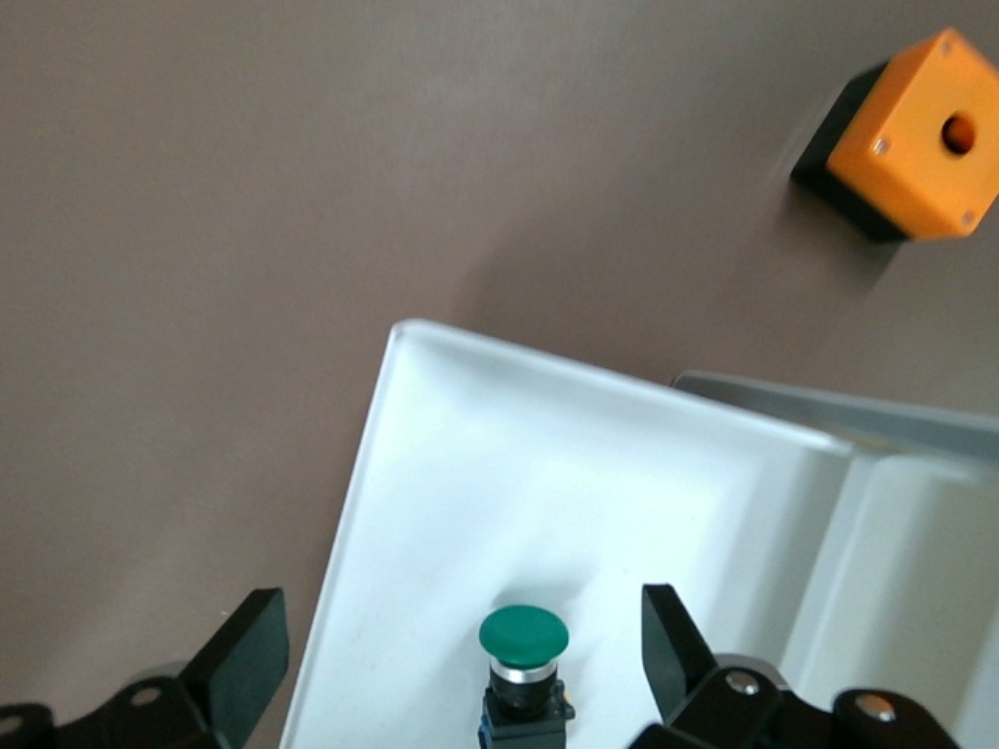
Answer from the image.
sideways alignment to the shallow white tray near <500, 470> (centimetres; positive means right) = 1
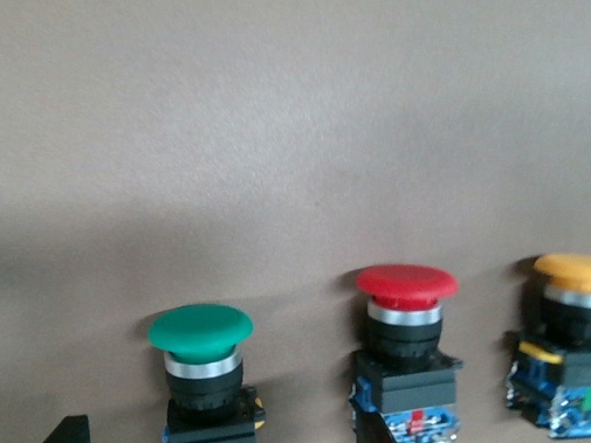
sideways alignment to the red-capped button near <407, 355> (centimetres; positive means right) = 7
